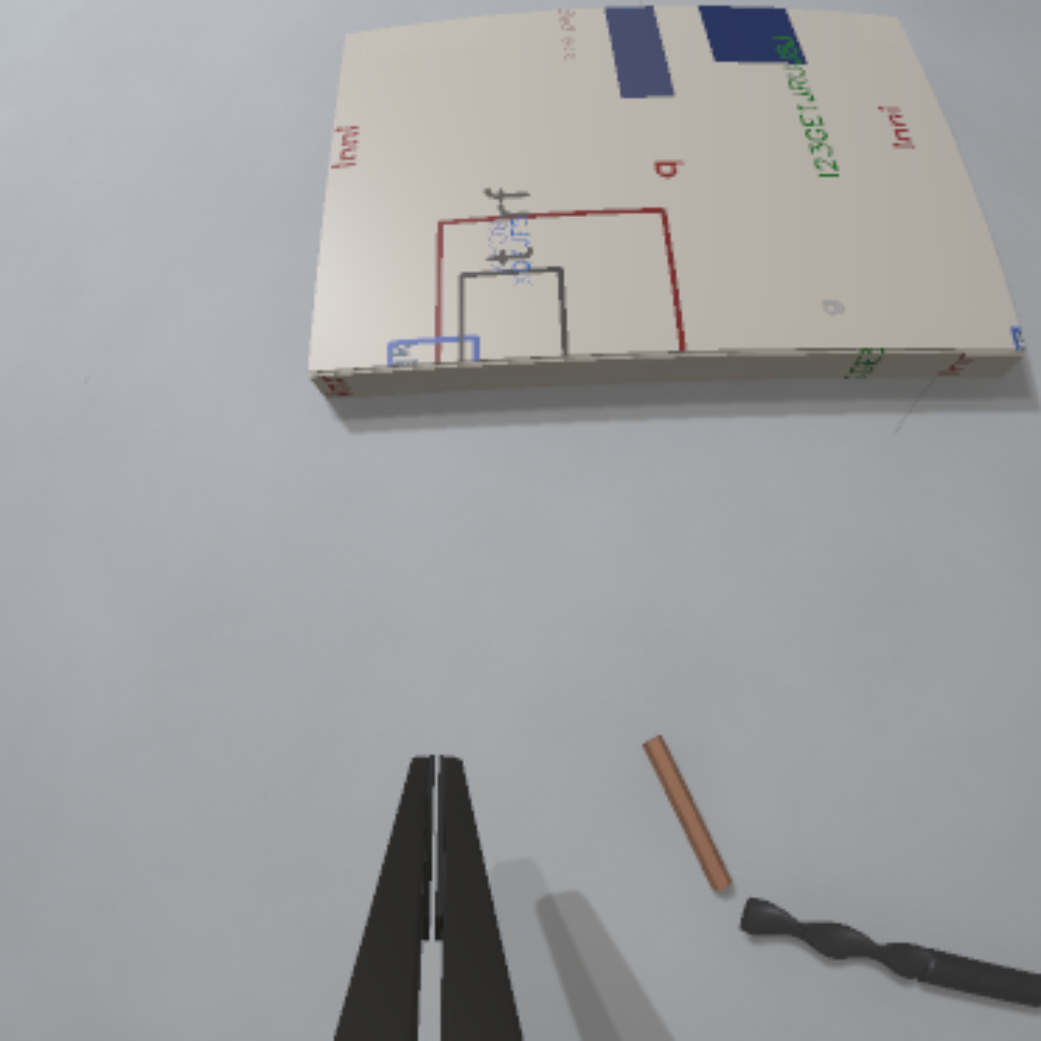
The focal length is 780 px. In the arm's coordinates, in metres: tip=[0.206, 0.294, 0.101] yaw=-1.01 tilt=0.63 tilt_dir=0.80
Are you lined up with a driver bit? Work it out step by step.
Driver bit: pixel (688, 812)
Spot straight below the gripper: (465, 757)
Gap right in the image ≈ 0.049 m
Gap up in the image ≈ -0.012 m
Image right, in the arm's axes = (cos(yaw), sin(yaw)) = (cos(-1.01), sin(-1.01)) = (0.532, -0.847)
Image up, in the arm's axes = (-sin(yaw), cos(yaw)) = (0.847, 0.532)
Move = gap right · image right + gap up · image up = 0.049 · (0.532, -0.847) + (-0.012) · (0.847, 0.532) = (0.016, -0.048) m
Target = tip + move = (0.206, 0.294) + (0.016, -0.048) = (0.222, 0.246) m
Distance to move = √(0.016² + (-0.048)²) = 0.051 m
Lined up (within 0.02 m)? 0.051 ≥ 0.02, so no
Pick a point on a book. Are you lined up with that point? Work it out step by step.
Book: pixel (649, 206)
Spot straight below the gripper: (465, 757)
Gap right in the image ≈ 0.048 m
Gap up in the image ≈ 0.131 m
Image right, in the arm's axes = (cos(yaw), sin(yaw)) = (cos(-1.01), sin(-1.01)) = (0.532, -0.847)
Image up, in the arm's axes = (-sin(yaw), cos(yaw)) = (0.847, 0.532)
Move = gap right · image right + gap up · image up = 0.048 · (0.532, -0.847) + 0.131 · (0.847, 0.532) = (0.136, 0.029) m
Target = tip + move = (0.206, 0.294) + (0.136, 0.029) = (0.342, 0.323) m
Distance to move = √(0.136² + 0.029²) = 0.139 m
Lined up (within 0.02 m)? 0.139 ≥ 0.02, so no
